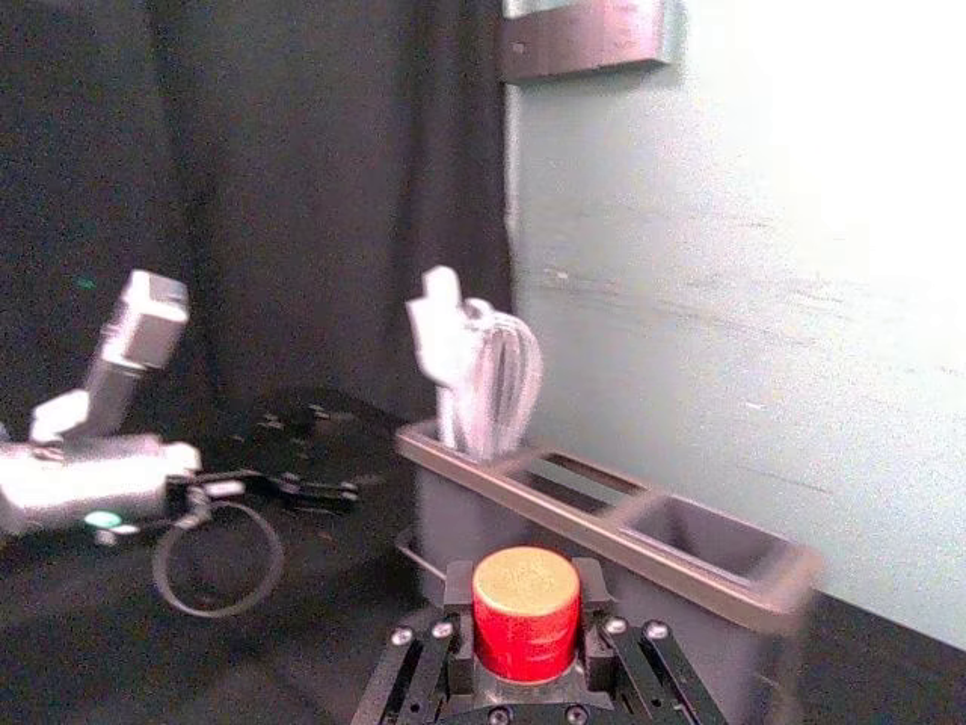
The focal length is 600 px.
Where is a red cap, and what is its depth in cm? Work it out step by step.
Location: (541, 642)
Edges: (526, 547), (526, 681)
Size in the image = 681 - 547 = 134 px
True size ≈ 3.0 cm
Distance from the camera = focal length · true size / size in the image = 600 · 3.0 / 134 = 13.4 cm
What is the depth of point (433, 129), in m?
0.91
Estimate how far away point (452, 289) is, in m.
0.38
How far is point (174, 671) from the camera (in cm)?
38.9
